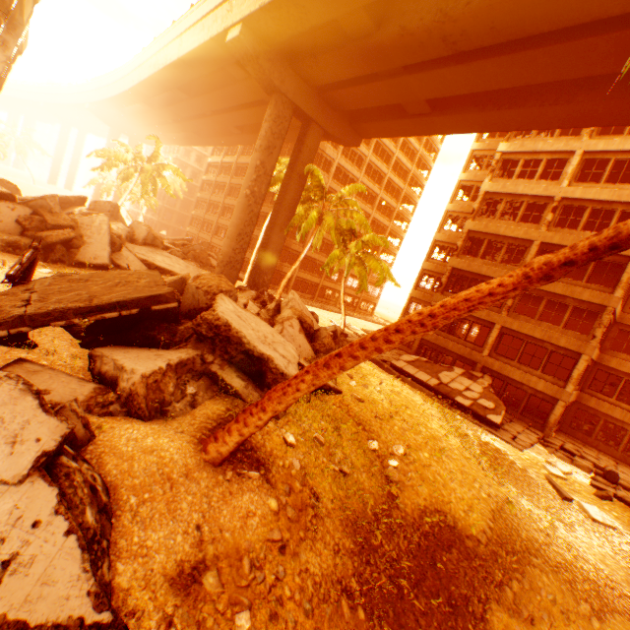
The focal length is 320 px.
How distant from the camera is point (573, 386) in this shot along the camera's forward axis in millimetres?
18516

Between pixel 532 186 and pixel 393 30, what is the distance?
14129mm

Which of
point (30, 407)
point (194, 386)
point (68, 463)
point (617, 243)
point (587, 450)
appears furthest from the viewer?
point (587, 450)

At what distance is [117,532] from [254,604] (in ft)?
7.03

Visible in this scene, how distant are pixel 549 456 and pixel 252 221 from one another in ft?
73.5

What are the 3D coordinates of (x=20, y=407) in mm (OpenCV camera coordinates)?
(-3309, 1033, 3535)

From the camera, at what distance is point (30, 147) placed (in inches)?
2290

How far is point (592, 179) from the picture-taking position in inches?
903

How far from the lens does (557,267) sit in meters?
3.41

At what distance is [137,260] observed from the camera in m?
18.4

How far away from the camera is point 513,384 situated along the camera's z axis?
68.0 feet

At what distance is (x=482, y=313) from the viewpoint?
2247cm

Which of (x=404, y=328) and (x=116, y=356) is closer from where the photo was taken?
(x=404, y=328)

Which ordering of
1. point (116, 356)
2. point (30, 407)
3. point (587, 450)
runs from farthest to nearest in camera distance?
point (587, 450) > point (116, 356) > point (30, 407)

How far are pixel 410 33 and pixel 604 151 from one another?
14.7 m

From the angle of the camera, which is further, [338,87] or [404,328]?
[338,87]

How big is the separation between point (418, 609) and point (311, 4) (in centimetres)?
2200

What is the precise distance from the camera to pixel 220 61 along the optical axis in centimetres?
2209

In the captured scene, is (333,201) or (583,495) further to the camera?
(333,201)

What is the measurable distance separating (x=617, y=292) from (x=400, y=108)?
17.2 meters

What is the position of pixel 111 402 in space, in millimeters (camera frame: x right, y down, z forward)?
(-3617, 1550, 5605)

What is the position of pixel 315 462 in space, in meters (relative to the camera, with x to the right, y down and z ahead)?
(0.01, 3.28, 7.01)

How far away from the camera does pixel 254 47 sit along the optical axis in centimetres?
1808
